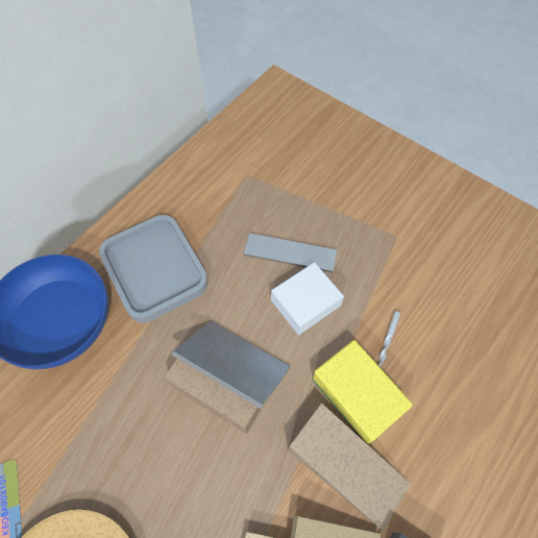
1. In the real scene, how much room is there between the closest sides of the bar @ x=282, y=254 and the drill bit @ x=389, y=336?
98 mm.
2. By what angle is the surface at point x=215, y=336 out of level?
38°.
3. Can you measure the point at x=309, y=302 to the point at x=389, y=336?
113 mm.
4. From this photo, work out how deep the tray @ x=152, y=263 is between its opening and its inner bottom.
12 mm.
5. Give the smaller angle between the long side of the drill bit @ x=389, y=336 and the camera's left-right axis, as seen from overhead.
67°.
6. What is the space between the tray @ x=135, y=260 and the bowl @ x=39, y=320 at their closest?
13 mm.
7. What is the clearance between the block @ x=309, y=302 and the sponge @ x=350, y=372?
52 mm.
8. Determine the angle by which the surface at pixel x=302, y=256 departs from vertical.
90°.
